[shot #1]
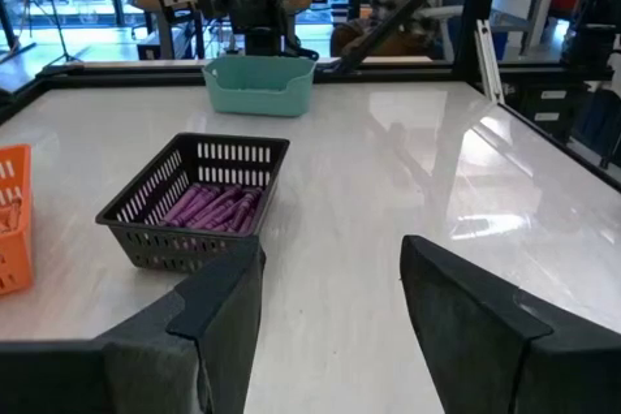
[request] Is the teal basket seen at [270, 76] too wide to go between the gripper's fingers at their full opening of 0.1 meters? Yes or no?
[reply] Yes
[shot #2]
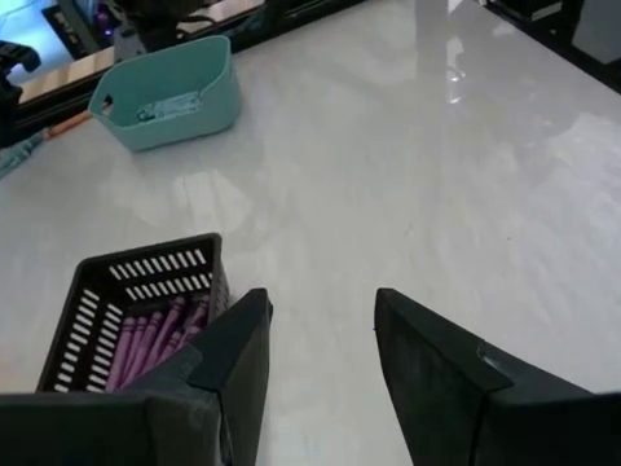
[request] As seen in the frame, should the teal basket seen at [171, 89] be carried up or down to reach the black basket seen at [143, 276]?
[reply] down
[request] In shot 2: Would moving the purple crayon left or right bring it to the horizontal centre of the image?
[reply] right
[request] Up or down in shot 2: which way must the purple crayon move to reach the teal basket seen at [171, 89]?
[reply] up
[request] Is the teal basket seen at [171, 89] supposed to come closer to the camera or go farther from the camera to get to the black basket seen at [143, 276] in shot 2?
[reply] closer
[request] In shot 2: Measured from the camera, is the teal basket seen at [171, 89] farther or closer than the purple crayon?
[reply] farther
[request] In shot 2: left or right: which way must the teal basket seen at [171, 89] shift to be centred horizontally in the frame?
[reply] right
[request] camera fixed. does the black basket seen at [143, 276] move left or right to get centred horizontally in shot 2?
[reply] right
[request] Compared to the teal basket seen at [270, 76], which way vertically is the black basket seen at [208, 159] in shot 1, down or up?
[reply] down
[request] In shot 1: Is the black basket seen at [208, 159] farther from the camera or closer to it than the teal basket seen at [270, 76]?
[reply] closer
